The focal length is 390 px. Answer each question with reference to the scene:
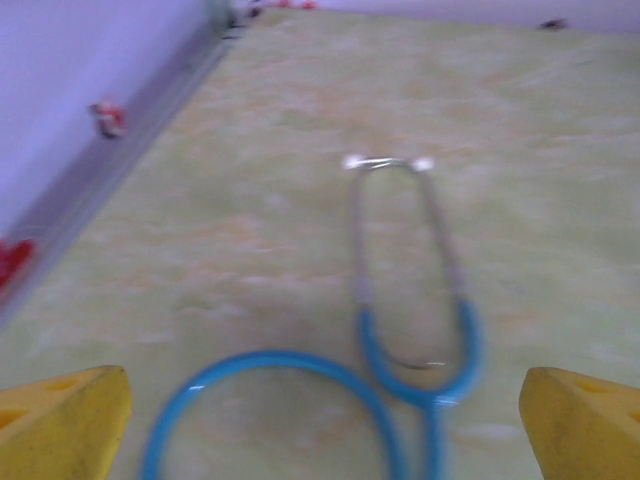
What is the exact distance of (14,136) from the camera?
312 mm

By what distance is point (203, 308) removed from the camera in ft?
0.820

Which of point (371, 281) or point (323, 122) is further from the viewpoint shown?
point (323, 122)

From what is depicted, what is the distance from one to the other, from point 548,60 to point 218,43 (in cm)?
37.8

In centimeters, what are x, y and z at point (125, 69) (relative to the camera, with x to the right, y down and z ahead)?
(-20.3, -17.8, 40.7)

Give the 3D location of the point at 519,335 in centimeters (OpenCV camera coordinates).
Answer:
(11.6, 5.6, 22.7)

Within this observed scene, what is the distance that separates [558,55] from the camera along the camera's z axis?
396mm

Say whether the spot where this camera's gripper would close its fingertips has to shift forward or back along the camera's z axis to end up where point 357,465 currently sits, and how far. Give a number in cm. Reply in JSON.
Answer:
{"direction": "forward", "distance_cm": 9.7}

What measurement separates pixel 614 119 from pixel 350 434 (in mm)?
339

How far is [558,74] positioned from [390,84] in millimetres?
162

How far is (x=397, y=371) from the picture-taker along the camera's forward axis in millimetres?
217

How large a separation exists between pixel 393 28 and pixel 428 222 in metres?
0.288

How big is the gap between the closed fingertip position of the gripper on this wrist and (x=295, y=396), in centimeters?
13.2

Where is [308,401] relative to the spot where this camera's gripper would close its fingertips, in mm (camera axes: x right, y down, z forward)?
(-7, 58, 117)

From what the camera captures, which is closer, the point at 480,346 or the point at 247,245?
the point at 480,346

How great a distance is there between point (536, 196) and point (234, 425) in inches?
10.08

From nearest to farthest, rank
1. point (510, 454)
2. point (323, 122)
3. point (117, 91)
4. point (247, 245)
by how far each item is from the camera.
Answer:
point (510, 454) < point (247, 245) < point (323, 122) < point (117, 91)

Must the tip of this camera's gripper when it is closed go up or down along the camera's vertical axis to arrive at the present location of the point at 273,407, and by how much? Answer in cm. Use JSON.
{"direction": "down", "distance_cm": 6.1}

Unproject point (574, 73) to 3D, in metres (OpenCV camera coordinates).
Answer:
(0.246, -0.161, 0.376)

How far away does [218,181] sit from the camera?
12.50 inches

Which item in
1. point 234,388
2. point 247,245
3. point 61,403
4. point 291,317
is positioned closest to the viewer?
point 61,403

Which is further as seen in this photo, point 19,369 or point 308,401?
point 19,369

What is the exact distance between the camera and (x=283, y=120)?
35.9 centimetres

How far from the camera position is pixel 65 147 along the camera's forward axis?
358 millimetres

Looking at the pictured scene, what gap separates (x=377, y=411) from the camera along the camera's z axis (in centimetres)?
20.3

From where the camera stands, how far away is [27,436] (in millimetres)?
64

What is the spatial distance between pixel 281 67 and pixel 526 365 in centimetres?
35.5
